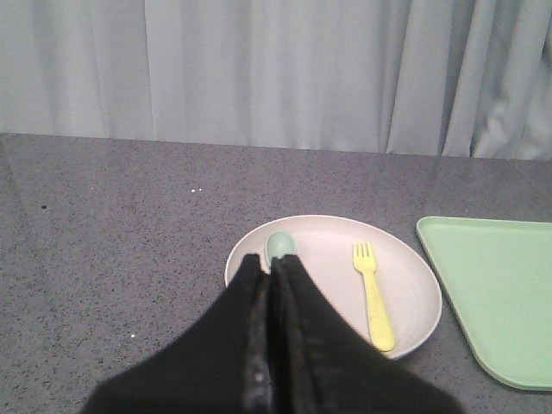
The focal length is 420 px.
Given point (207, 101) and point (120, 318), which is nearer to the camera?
point (120, 318)

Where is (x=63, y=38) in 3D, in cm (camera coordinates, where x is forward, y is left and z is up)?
(71.6, 35.8, 25.1)

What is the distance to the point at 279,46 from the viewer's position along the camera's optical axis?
72.1cm

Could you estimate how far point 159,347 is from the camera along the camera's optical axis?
395 millimetres

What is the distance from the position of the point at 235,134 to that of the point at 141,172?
0.195m

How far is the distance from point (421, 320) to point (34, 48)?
2.398 ft

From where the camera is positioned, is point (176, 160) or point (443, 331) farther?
point (176, 160)

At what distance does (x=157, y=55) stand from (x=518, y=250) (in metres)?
0.627

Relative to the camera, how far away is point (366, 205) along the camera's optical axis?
638 millimetres

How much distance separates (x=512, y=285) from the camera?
49.1 centimetres

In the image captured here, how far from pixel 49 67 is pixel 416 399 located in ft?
2.729

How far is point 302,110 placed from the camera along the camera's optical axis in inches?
30.59

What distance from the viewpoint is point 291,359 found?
0.078 meters

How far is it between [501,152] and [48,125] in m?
0.854

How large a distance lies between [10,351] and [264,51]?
557mm

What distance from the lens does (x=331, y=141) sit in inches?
31.75

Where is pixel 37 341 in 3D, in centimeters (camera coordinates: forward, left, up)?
(39.4, 22.1, -14.2)

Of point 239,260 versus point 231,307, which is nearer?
point 231,307

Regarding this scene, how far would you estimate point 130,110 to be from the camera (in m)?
0.777

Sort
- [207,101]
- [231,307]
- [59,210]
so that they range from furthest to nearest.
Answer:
1. [207,101]
2. [59,210]
3. [231,307]

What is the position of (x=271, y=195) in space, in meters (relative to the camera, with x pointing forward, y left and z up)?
(0.651, 0.008, -0.012)

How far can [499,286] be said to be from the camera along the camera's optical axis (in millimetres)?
489

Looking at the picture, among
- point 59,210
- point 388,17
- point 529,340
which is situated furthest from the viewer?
point 388,17
